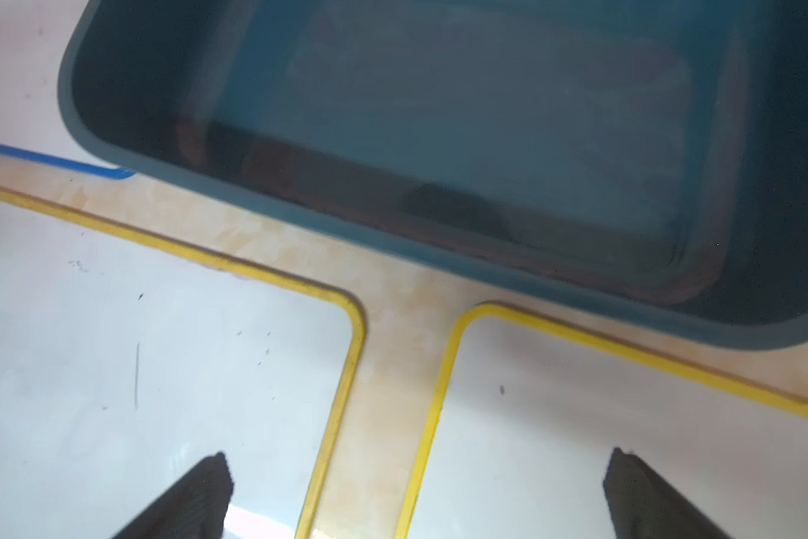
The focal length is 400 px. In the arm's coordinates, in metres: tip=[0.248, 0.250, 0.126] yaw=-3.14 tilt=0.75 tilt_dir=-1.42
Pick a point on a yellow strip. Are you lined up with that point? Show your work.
Yellow strip: pixel (192, 254)
Where the gripper would land if lowered straight down: (441, 430)
Error right in the image ≈ -0.152 m
Error up in the image ≈ 0.092 m
Image right, in the arm's axes = (cos(yaw), sin(yaw)) = (cos(-3.14), sin(-3.14)) = (-1.000, -0.002)
Image up, in the arm's axes = (-sin(yaw), cos(yaw)) = (0.002, -1.000)
Move = error right × image right + error up × image up = -0.152 × (-1.000, -0.002) + 0.092 × (0.002, -1.000) = (0.152, -0.092) m
New position = tip + move = (0.248, 0.250) + (0.152, -0.092) = (0.400, 0.158) m
Distance to move = √(0.152² + (-0.092)²) = 0.178 m
Lined up (within 0.02 m)? 0.178 ≥ 0.02, so no
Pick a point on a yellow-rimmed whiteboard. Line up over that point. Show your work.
Yellow-rimmed whiteboard: pixel (88, 352)
Where the gripper would land if lowered straight down: (441, 430)
Error right in the image ≈ -0.211 m
Error up in the image ≈ 0.036 m
Image right, in the arm's axes = (cos(yaw), sin(yaw)) = (cos(-3.14), sin(-3.14)) = (-1.000, -0.002)
Image up, in the arm's axes = (-sin(yaw), cos(yaw)) = (0.002, -1.000)
Move = error right × image right + error up × image up = -0.211 × (-1.000, -0.002) + 0.036 × (0.002, -1.000) = (0.211, -0.036) m
New position = tip + move = (0.248, 0.250) + (0.211, -0.036) = (0.459, 0.214) m
Distance to move = √(0.211² + (-0.036)²) = 0.214 m
Lined up already (within 0.02 m)? 0.214 ≥ 0.02, so no
